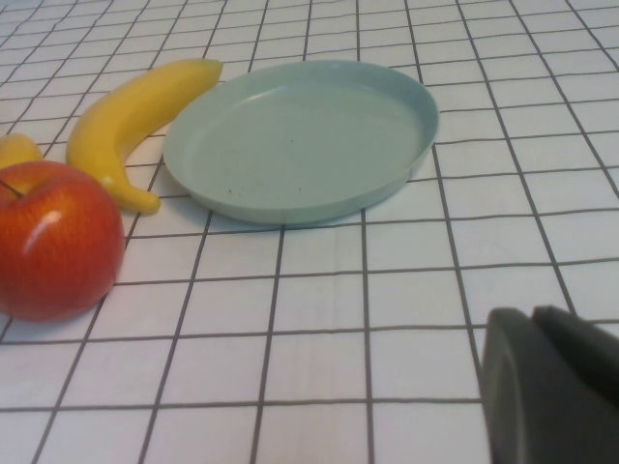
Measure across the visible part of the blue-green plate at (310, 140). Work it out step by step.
True span ≈ 18.1 cm
Opposite edges: (165, 160), (437, 126)
Apparent span = √((437 - 165)² + (160 - 126)²) = 274 px
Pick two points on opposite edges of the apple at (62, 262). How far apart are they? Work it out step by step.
True span ≈ 8.1 cm
Opposite edges: (62, 163), (62, 318)
Apparent span = 318 - 163 = 155 px
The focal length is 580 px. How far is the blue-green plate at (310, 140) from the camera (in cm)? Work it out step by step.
Depth = focal length × true span / apparent span = 580 × 18.1 / 274 = 38.3 cm
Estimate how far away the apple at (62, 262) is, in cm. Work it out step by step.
Depth = focal length × true span / apparent span = 580 × 8.1 / 155 = 30.3 cm
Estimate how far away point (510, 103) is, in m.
0.419
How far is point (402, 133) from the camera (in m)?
0.399
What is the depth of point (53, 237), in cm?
28.1
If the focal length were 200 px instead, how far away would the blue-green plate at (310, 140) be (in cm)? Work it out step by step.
Depth = focal length × true span / apparent span = 200 × 18.1 / 274 = 13.2 cm
